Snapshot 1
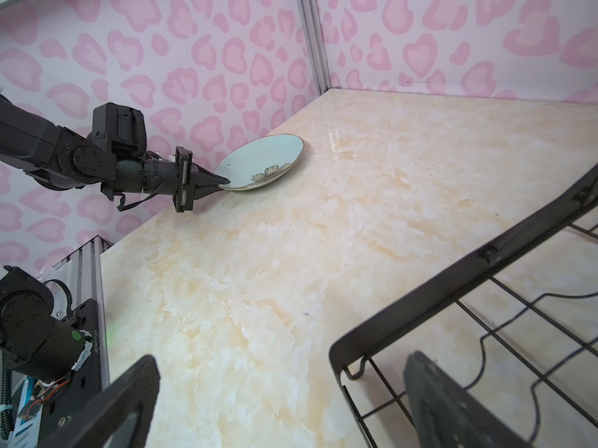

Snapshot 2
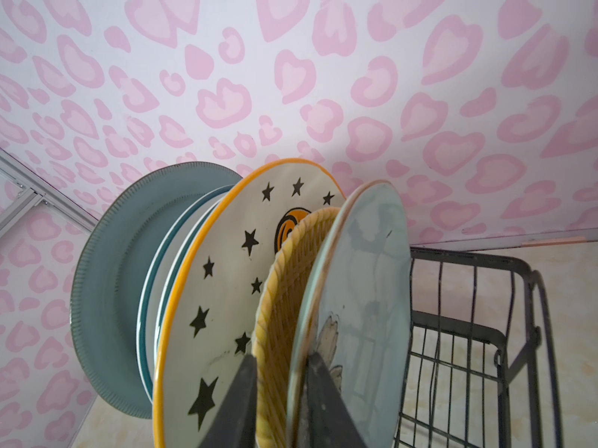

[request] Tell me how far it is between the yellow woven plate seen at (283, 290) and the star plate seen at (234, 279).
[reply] 4.4 centimeters
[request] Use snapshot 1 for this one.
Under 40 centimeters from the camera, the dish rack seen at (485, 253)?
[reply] Yep
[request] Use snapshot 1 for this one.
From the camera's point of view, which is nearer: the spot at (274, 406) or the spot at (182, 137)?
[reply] The spot at (274, 406)
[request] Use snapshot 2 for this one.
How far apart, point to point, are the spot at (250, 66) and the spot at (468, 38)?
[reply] 25.7 centimeters
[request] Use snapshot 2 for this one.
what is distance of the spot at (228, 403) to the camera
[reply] 6.7 centimeters
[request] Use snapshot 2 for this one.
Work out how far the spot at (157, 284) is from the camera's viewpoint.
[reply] 15.3 centimeters
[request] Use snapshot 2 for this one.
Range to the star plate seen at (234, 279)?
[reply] 14.5 centimeters
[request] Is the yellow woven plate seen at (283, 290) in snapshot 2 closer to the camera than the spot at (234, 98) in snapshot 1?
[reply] Yep
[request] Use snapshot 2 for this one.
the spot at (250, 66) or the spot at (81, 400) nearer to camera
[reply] The spot at (250, 66)
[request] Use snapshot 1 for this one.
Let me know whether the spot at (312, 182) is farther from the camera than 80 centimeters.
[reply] Nope
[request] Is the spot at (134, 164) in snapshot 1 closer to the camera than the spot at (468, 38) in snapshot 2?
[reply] Nope
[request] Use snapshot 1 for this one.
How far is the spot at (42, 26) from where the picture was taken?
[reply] 40.1 centimeters
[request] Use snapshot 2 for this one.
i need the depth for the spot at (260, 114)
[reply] 39.2 centimeters
